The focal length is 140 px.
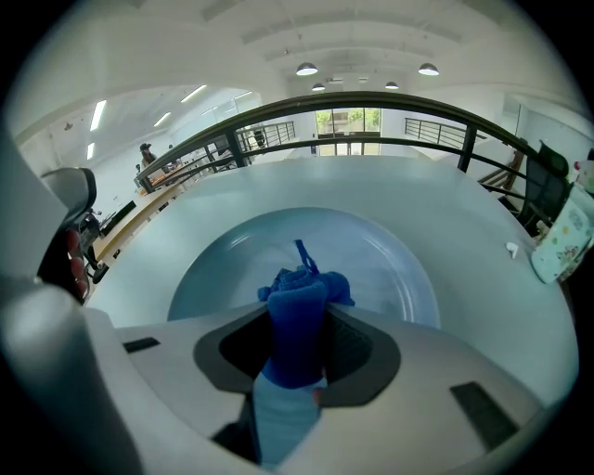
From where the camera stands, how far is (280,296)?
8.5cm

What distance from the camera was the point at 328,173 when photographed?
0.38m

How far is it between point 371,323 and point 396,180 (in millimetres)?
369

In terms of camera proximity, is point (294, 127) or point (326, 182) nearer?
point (326, 182)

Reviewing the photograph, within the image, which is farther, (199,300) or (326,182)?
(326,182)

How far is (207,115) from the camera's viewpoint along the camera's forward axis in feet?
11.81

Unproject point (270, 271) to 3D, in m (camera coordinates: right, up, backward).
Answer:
(-0.032, -0.047, -0.167)

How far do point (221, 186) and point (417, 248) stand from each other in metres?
0.58

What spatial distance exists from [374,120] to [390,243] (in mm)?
6986

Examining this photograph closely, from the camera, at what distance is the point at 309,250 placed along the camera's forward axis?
179 mm

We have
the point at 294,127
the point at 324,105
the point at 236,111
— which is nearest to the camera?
the point at 324,105

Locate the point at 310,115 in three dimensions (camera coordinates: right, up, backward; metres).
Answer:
(0.608, 5.117, -4.981)

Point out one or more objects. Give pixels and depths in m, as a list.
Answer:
- cloth [298, 305]: 0.082 m
- plate [394, 270]: 0.124 m

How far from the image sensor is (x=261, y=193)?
345 mm

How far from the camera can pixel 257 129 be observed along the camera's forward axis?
3.84 m

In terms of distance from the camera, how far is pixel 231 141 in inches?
28.08

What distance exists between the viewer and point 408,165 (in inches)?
14.65

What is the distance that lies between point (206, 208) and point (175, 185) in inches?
36.92
